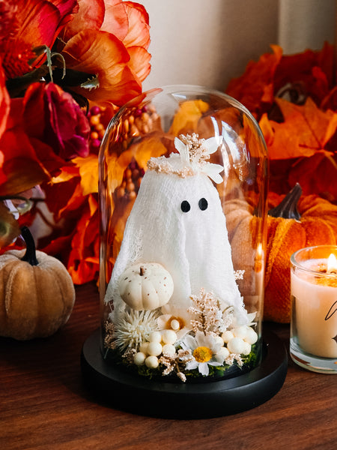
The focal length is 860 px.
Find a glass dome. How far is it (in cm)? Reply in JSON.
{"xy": [182, 236], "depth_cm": 58.1}
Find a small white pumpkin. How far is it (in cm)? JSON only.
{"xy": [145, 286], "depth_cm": 56.7}
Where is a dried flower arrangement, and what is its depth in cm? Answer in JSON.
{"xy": [183, 340], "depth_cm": 57.8}
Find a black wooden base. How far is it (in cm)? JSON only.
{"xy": [180, 391], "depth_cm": 55.2}
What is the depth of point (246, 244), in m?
0.645
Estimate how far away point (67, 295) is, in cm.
67.1
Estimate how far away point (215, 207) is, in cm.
59.2
